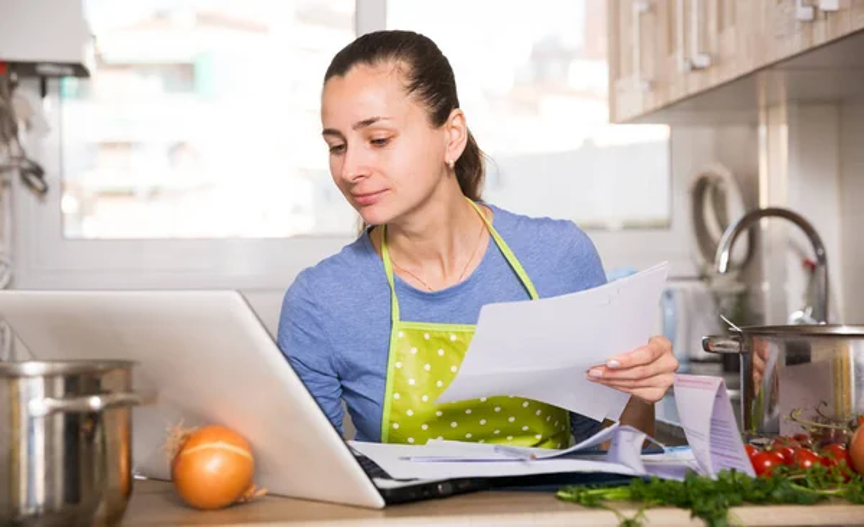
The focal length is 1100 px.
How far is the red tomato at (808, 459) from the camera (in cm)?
103.9
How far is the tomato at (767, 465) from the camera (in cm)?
104.3
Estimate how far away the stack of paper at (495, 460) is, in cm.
102.3
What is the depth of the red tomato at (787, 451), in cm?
108.9
